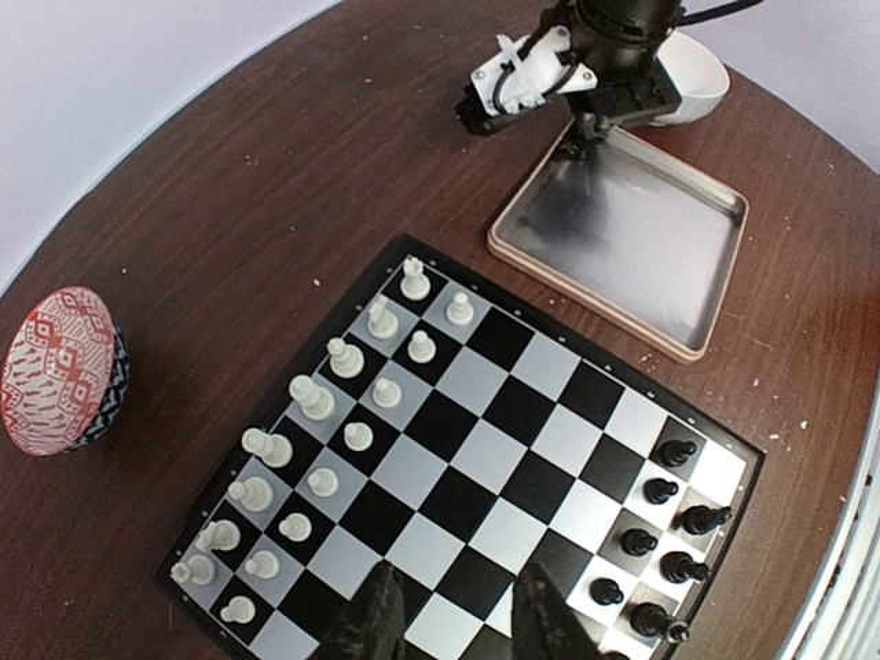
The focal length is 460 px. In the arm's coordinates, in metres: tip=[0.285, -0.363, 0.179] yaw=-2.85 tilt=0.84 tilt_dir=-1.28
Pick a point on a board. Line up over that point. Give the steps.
Board: pixel (514, 457)
Going straight down, the gripper lands at: (457, 556)
Offset right in the image ≈ 0.031 m
Offset up in the image ≈ 0.054 m
Image right, in the arm's axes = (cos(yaw), sin(yaw)) = (cos(-2.85), sin(-2.85)) = (-0.958, -0.287)
Image up, in the arm's axes = (-sin(yaw), cos(yaw)) = (0.287, -0.958)
Move = offset right * image right + offset up * image up = 0.031 * (-0.958, -0.287) + 0.054 * (0.287, -0.958) = (-0.014, -0.061) m
Goal = tip + move = (0.285, -0.363) + (-0.014, -0.061) = (0.271, -0.424) m
Distance to move = sqrt((-0.014)^2 + (-0.061)^2) = 0.063 m
Lined up already (within 0.02 m)? 0.063 >= 0.02, so no
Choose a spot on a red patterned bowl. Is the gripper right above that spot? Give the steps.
Red patterned bowl: pixel (59, 360)
Going straight down, the gripper lands at: (457, 556)
Offset right in the image ≈ -0.301 m
Offset up in the image ≈ 0.104 m
Image right, in the arm's axes = (cos(yaw), sin(yaw)) = (cos(-2.85), sin(-2.85)) = (-0.958, -0.287)
Image up, in the arm's axes = (-sin(yaw), cos(yaw)) = (0.287, -0.958)
Move = offset right * image right + offset up * image up = -0.301 * (-0.958, -0.287) + 0.104 * (0.287, -0.958) = (0.318, -0.013) m
Goal = tip + move = (0.285, -0.363) + (0.318, -0.013) = (0.603, -0.376) m
Distance to move = sqrt(0.318^2 + (-0.013)^2) = 0.318 m
Lined up (within 0.02 m)? 0.318 >= 0.02, so no
